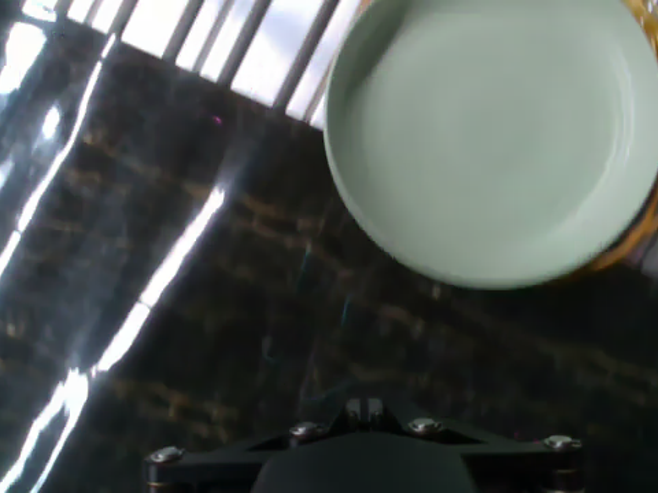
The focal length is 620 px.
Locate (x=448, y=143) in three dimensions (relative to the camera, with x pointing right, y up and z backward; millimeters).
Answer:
(76, 66, -387)

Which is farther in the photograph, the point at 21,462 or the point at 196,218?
the point at 21,462

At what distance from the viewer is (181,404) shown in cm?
43.3

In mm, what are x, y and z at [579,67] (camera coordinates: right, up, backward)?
(154, 110, -371)

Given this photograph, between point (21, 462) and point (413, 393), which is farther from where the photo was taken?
point (21, 462)

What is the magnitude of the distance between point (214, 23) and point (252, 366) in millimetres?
227

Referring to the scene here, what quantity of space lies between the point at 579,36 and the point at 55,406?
0.421 metres

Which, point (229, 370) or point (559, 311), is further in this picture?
point (229, 370)

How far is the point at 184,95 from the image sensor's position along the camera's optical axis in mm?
415

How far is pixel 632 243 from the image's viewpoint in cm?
38.8

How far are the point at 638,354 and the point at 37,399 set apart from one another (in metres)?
0.406

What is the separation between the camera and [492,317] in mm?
403

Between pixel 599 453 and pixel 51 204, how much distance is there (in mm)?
401

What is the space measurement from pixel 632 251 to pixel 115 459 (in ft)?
1.229

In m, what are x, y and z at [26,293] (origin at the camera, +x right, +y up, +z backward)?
(-0.204, -0.032, -0.440)

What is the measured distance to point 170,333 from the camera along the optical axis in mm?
429

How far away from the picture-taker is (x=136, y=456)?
0.440 metres

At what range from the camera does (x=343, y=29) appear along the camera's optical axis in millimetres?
400

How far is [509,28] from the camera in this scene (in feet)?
1.235

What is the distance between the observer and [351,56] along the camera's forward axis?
0.371m

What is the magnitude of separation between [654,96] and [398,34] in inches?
6.18
